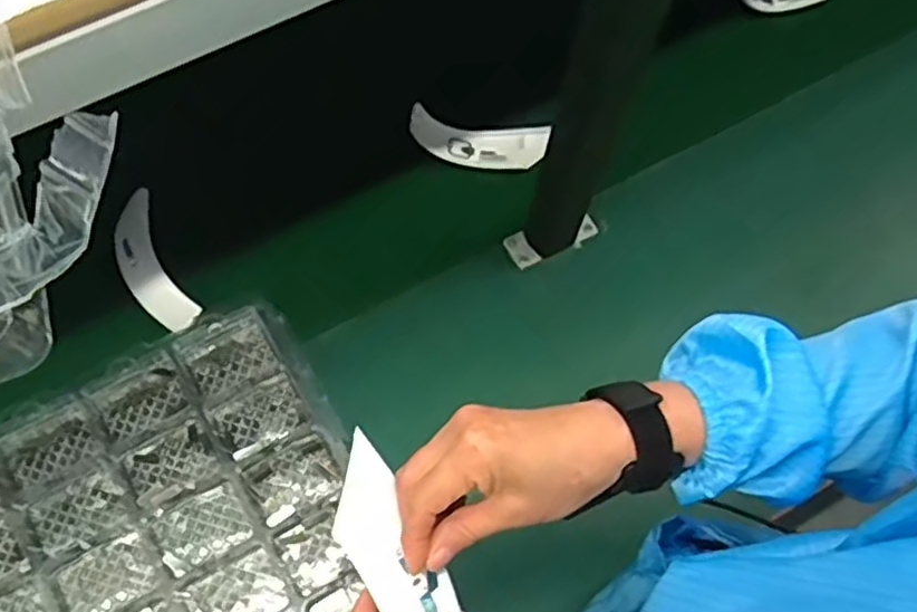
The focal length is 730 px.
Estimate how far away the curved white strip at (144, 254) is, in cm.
76.9
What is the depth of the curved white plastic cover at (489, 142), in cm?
83.5
